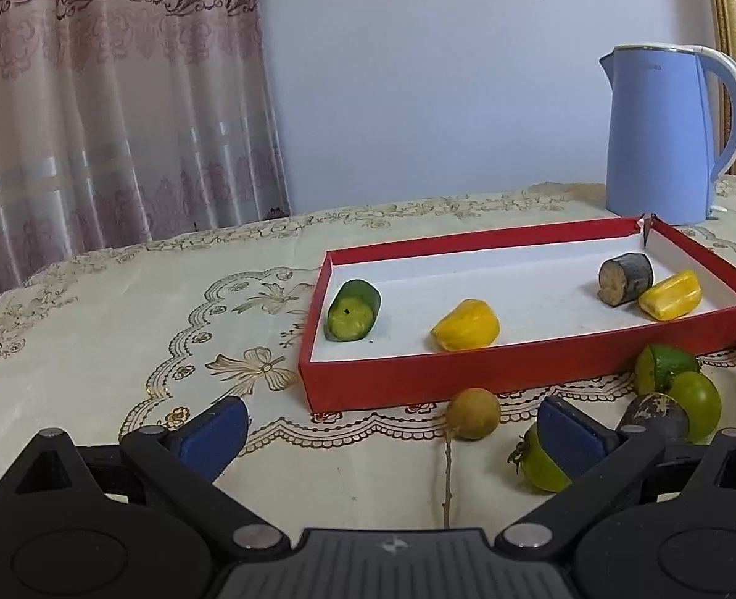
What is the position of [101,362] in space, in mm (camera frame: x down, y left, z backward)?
(53, 222, -336)

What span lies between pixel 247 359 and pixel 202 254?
287 mm

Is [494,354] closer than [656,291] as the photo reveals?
Yes

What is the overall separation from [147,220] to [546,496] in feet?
3.30

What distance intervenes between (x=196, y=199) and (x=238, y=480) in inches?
42.90

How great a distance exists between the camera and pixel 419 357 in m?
0.23

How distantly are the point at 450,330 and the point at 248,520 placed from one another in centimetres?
22.4

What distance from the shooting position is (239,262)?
517mm

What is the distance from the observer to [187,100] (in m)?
1.09

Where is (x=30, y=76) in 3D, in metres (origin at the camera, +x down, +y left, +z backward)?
(-0.418, 0.656, -0.630)

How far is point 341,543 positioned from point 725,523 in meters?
0.06

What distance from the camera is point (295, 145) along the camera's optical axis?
4.367 ft

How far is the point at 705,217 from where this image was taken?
0.48 m

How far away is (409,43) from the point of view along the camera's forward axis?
1093 mm

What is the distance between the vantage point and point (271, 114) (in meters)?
1.31

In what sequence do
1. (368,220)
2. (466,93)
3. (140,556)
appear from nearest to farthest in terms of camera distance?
(140,556) → (368,220) → (466,93)

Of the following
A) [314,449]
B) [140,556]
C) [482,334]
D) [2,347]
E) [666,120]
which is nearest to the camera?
[140,556]

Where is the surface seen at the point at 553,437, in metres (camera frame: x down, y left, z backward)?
(0.037, -0.049, -0.113)

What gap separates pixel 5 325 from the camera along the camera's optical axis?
0.44 m

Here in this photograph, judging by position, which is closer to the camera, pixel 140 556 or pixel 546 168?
pixel 140 556

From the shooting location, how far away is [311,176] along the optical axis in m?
1.36

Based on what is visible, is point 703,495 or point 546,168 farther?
point 546,168

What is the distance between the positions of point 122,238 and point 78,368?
0.72 metres
